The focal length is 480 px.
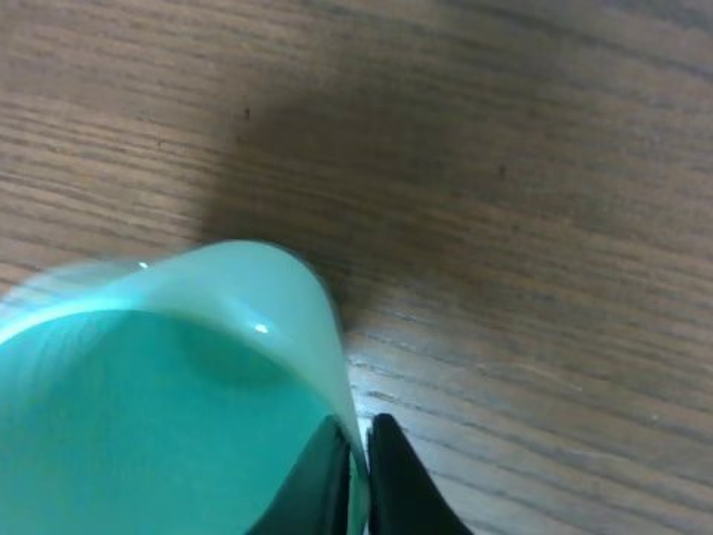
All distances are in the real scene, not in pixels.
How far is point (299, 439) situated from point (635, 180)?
5.36 inches

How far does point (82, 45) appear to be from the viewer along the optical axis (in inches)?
6.70

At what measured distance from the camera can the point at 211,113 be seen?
16.8 centimetres

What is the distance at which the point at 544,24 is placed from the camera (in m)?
0.157

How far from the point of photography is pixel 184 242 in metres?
0.172

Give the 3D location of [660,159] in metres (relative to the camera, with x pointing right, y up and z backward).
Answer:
(0.098, 0.035, -0.157)

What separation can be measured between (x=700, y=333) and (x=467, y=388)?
0.078 m

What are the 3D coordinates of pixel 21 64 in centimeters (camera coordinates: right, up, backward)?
(-12.3, 7.4, -17.2)

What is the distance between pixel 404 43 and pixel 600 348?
121mm

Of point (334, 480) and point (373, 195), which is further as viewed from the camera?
point (373, 195)

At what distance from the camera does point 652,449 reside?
162mm

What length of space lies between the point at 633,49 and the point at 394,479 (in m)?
0.157

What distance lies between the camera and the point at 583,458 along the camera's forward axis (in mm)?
164

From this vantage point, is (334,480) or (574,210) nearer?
(334,480)

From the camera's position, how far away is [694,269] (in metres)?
0.158

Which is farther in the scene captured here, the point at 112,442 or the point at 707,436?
the point at 707,436

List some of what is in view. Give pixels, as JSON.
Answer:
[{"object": "mint cup", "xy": [124, 401]}]

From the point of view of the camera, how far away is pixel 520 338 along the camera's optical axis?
164mm
